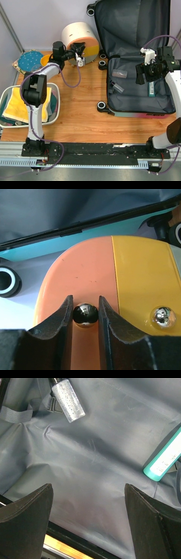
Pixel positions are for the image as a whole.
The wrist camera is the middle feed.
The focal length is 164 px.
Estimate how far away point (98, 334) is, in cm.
12.8
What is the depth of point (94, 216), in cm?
27.4
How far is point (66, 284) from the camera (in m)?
0.15
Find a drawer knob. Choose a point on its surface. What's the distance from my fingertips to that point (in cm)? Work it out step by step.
Where the fingertips would meet: at (87, 300), depth ≈ 14.9 cm
Drawer knob: at (85, 314), depth ≈ 12.4 cm
Forward = object depth − fingertip depth = 12.4 − 14.9 = -2.5 cm
Right of the fingertips ≈ -0.1 cm
Down from the fingertips ≈ 0.8 cm
Straight-line distance = √(forward² + right² + down²) = √((-2.5)² + (-0.1)² + 0.8²) = 2.6 cm
